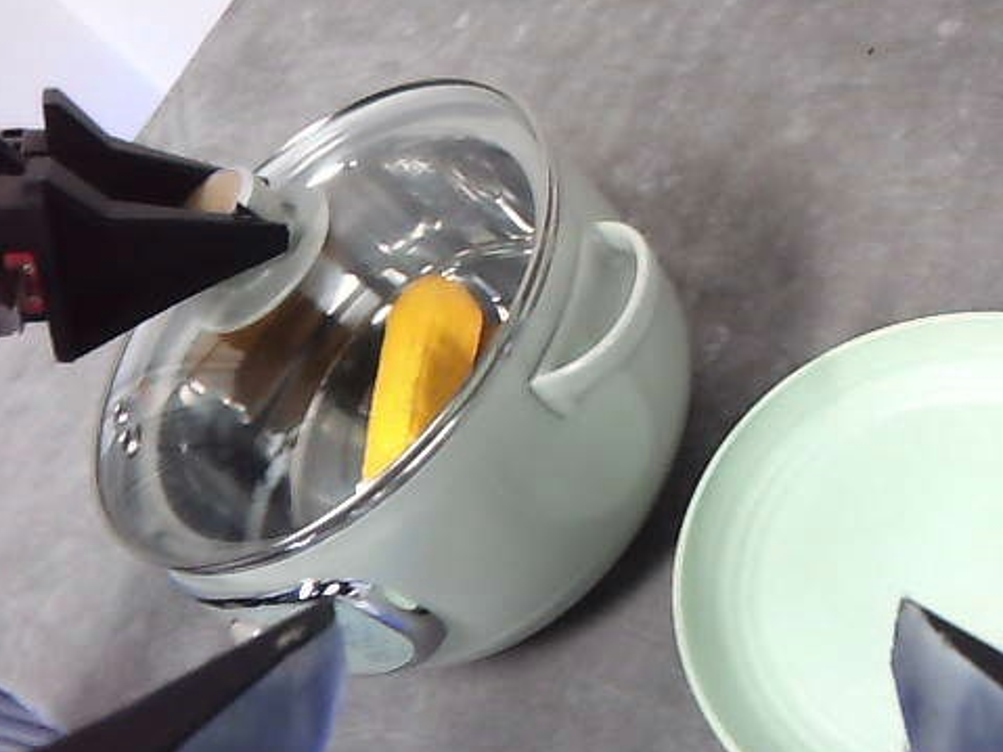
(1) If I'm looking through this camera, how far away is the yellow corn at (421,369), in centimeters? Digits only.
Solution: 42.9
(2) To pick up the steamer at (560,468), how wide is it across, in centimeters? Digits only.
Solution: 18.3
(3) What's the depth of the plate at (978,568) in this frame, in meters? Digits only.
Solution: 0.343
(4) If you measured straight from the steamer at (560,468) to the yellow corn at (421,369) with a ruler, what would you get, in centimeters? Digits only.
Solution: 10.9
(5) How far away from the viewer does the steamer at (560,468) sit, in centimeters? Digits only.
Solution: 35.5
